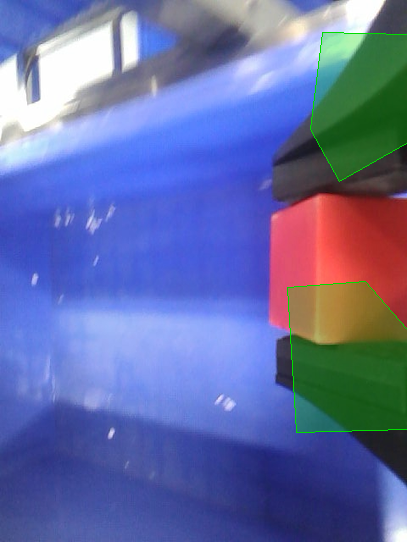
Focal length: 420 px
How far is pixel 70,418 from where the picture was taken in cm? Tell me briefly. The depth is 52 cm.
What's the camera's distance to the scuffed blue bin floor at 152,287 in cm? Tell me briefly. Maybe 44 cm.
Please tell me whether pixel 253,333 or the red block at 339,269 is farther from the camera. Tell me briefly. Pixel 253,333 sits farther back.
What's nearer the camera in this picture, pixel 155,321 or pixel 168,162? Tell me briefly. Pixel 168,162, it seems.
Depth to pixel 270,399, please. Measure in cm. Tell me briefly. Pixel 270,399 sits about 37 cm away.
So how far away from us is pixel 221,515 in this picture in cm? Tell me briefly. Approximately 40 cm.
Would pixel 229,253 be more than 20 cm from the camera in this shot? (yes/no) Yes.
